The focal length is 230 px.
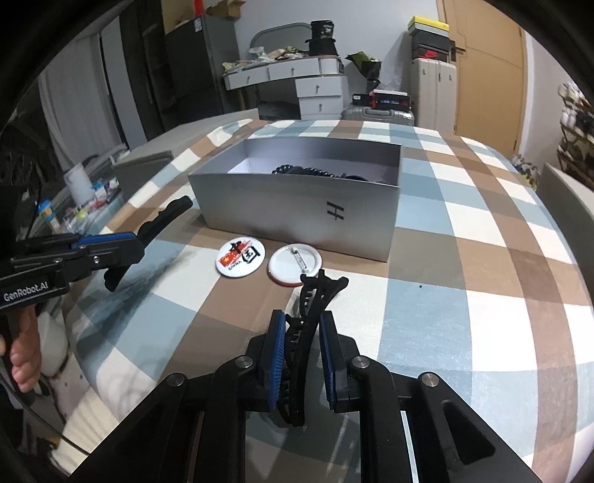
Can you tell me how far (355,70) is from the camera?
4.579ft

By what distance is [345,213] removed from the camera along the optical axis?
0.151m

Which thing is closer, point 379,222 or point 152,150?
point 379,222

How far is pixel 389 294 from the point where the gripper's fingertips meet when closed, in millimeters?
62

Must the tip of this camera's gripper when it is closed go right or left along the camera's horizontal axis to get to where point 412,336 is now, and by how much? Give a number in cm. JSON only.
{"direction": "right", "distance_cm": 6.6}

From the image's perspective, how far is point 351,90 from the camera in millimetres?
1550

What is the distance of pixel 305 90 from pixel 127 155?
1334mm

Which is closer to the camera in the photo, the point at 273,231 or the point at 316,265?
the point at 316,265

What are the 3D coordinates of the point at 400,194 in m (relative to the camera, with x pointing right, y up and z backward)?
(0.110, 0.071, -0.234)

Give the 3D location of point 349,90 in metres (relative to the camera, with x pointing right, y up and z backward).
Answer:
(0.406, 1.448, -1.561)

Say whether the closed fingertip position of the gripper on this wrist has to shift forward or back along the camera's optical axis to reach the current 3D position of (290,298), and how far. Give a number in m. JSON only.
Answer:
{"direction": "forward", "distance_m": 0.026}

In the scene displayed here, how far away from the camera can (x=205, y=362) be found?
0.126 m

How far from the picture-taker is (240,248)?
0.616 feet

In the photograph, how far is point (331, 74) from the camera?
4.079 ft

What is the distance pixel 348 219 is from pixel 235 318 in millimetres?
102

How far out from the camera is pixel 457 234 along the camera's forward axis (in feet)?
0.590

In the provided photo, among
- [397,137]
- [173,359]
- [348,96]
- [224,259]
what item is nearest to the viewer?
[173,359]

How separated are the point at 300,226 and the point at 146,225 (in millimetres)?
118

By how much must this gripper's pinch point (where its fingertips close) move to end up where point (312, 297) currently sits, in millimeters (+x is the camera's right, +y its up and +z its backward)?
(5, 12, -14)

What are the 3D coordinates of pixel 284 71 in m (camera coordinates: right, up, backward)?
(-0.136, 1.361, -1.261)

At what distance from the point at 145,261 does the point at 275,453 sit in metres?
0.217

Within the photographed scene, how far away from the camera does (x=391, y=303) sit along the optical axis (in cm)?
14.2

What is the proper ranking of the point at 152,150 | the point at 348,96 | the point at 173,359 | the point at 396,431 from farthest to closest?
the point at 348,96, the point at 152,150, the point at 173,359, the point at 396,431

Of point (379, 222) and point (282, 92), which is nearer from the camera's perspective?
point (379, 222)

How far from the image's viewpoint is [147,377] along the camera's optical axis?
0.116 metres

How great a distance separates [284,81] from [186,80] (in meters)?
0.908

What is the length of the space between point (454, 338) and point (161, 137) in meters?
0.906
